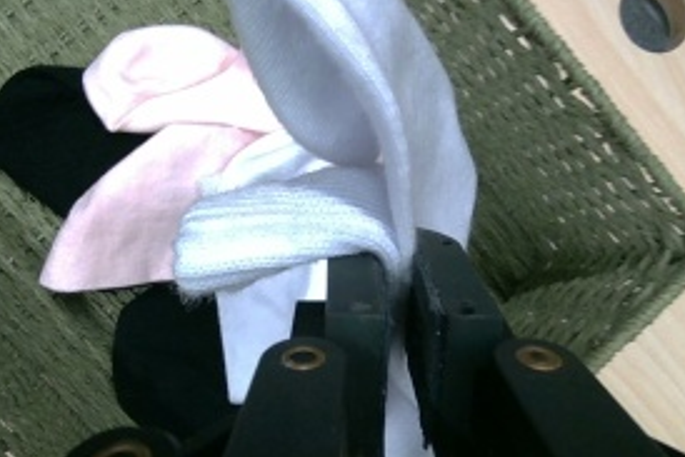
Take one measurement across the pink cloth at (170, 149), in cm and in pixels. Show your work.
Physical size ≈ 13.3 cm
Edges: (142, 283), (197, 30)
Size in the image = √((197 − 142)² + (283 − 30)²) = 259 px
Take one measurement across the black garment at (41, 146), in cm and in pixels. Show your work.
Physical size ≈ 5.1 cm
Edges: (13, 175), (86, 100)
Size in the image = √((86 − 13)² + (175 − 100)²) = 105 px
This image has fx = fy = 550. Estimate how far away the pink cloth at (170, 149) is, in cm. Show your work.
Distance = focal length × physical size ÷ size in the image = 550 × 13.3 ÷ 259 = 28.2 cm
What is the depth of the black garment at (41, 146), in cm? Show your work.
Distance = focal length × physical size ÷ size in the image = 550 × 5.1 ÷ 105 = 26.7 cm
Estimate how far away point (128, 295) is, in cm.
28.0
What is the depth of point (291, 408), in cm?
6.2
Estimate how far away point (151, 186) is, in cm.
25.0
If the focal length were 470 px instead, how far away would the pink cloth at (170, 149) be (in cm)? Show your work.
Distance = focal length × physical size ÷ size in the image = 470 × 13.3 ÷ 259 = 24.1 cm
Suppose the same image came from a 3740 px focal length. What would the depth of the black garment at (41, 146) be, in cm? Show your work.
Distance = focal length × physical size ÷ size in the image = 3740 × 5.1 ÷ 105 = 181.7 cm
